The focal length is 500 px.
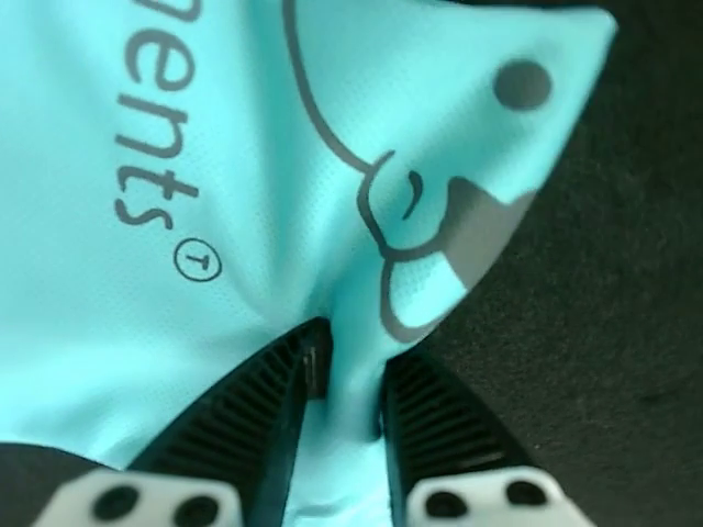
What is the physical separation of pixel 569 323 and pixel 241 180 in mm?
110

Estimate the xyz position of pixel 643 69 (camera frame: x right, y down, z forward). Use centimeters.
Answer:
(7.7, -4.8, 12.9)

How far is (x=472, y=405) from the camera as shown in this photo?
3.95 inches

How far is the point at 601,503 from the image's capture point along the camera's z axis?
192 millimetres

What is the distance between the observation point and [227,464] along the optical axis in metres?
0.086

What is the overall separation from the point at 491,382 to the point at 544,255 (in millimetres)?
47

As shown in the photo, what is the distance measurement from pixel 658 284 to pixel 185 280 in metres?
0.142

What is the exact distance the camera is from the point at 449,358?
6.35 inches

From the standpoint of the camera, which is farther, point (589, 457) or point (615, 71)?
point (589, 457)

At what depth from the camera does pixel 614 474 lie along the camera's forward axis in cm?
18.6

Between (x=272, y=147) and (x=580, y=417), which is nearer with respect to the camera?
(x=272, y=147)

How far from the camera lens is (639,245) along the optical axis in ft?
0.490

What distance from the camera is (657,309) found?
15.9 centimetres

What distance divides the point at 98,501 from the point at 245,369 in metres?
0.040

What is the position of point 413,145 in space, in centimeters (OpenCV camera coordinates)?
(1.6, -2.7, 11.9)

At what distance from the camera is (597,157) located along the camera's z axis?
0.138m

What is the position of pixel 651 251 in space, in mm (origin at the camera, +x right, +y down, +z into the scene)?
(92, -1, 151)

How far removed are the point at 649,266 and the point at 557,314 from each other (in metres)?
0.031

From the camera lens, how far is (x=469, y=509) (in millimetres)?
73

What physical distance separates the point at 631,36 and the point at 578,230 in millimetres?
52

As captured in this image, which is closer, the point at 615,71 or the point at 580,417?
the point at 615,71
